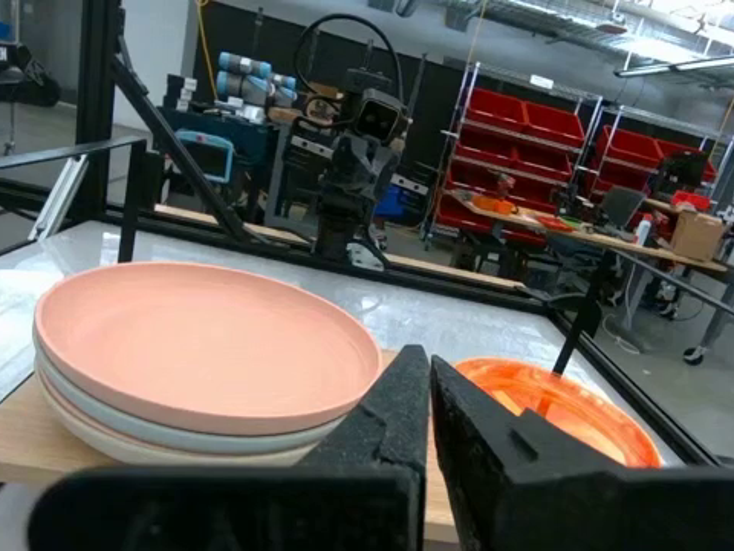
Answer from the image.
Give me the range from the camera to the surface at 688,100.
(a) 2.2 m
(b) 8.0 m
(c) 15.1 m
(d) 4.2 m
(d) 4.2 m
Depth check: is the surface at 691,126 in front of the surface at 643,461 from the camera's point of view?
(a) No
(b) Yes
(a) No
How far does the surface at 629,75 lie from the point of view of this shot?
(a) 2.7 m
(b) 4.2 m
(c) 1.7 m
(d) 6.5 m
(b) 4.2 m
